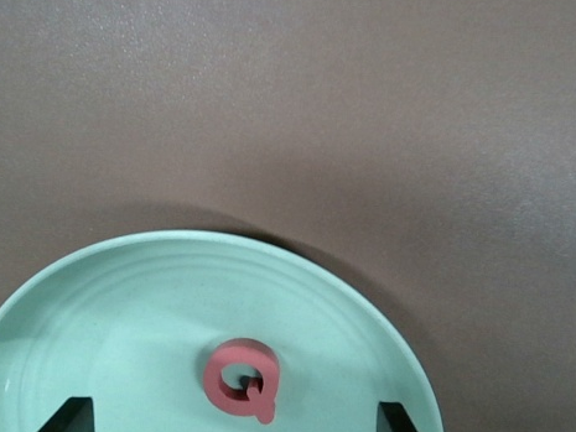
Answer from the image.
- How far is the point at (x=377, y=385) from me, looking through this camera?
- From the viewpoint of this photo, the point at (x=377, y=385) is 19.9 centimetres away.
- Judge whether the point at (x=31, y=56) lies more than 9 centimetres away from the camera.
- yep
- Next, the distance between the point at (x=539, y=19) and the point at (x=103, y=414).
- The segment joining the point at (x=539, y=19) and the point at (x=103, y=414) has a length of 23.8 centimetres.
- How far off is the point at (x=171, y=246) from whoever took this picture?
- The point at (x=171, y=246) lies at roughly 18.2 centimetres from the camera.
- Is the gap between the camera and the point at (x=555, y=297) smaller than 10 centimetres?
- nope
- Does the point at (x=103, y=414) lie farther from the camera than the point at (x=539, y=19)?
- yep
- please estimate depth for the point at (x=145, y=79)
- In camera coordinates, the point at (x=145, y=79) has a depth of 18.6 centimetres.
